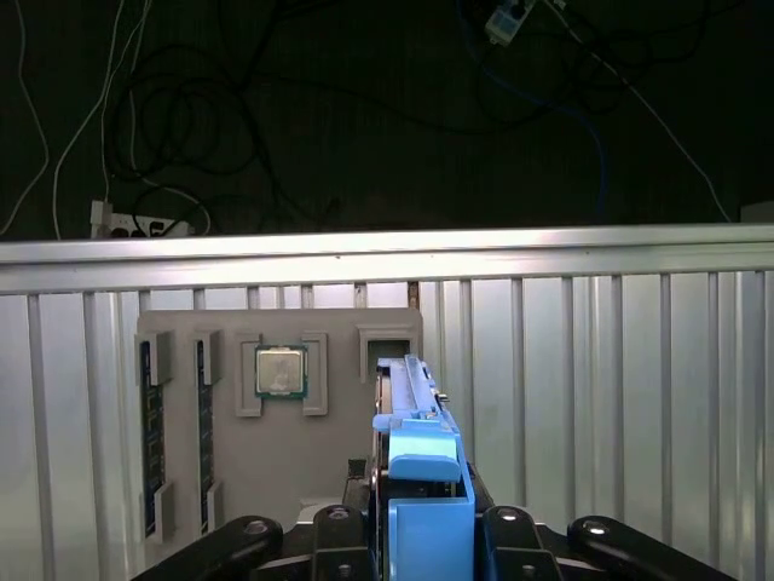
1. Which is closest to the camera between the disk and the grey fixture tray?
The disk is nearer.
2. Can I get the width of the processor chip in centimetres?
Looks like 3.6cm.
3. How far back from the lens is the slatted bench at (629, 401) in centimetres?
Roughly 37.8cm from the viewpoint.
